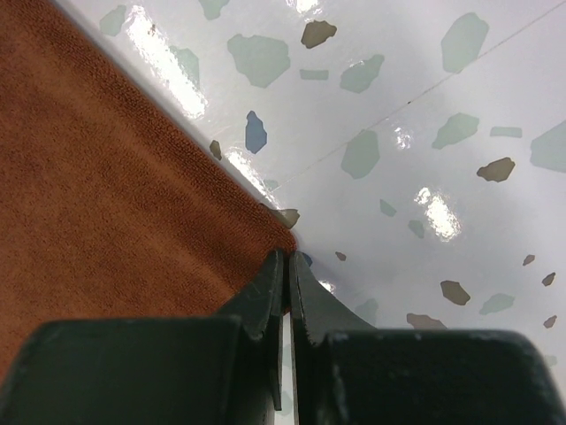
Operator: what is distance of the spot at column 255, row 179 to the camera
Measure in centimeters.
Robot: 14.4 centimeters
Operator: The spot at column 313, row 21 further away than the spot at column 245, row 241? (yes/no)
Robot: no
Operator: The spot at column 79, row 291 nearer to the lens than the spot at column 96, row 109? (yes/no)
Robot: no
Operator: depth from camera for the spot at column 144, row 22
Measure in centimeters.
Robot: 13.2 centimeters
Operator: Quick sanity check: the spot at column 466, row 208 more than 20 centimeters out from the camera? (yes/no)
Robot: no
